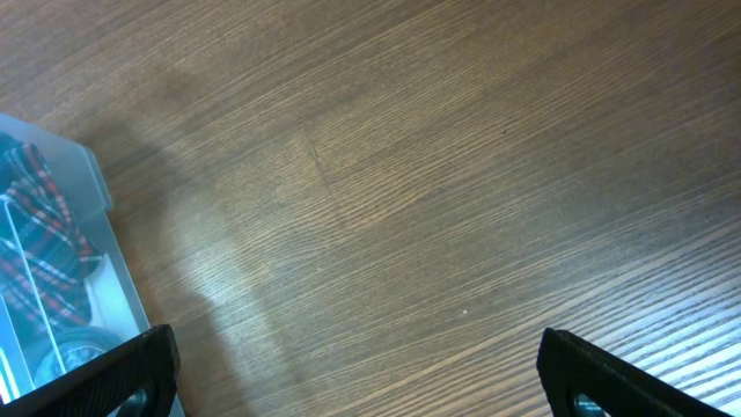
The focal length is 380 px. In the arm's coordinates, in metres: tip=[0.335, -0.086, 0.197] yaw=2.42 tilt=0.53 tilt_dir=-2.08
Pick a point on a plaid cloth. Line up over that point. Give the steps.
Plaid cloth: pixel (63, 258)
Where the gripper would land: (399, 273)
Gap right in the picture ≈ -0.249 m
Gap up in the picture ≈ 0.010 m
Picture right, in the arm's axes = (cos(yaw), sin(yaw)) = (cos(2.42), sin(2.42)) = (-0.751, 0.661)
Picture up, in the arm's axes = (-sin(yaw), cos(yaw)) = (-0.661, -0.751)
Move = gap right × picture right + gap up × picture up = -0.249 × (-0.751, 0.661) + 0.010 × (-0.661, -0.751) = (0.180, -0.172) m
New position = tip + move = (0.335, -0.086) + (0.180, -0.172) = (0.515, -0.258) m
Length of the move = √(0.180² + (-0.172)²) = 0.249 m
Lined up before the move (within 0.02 m)? 0.249 ≥ 0.02, so no
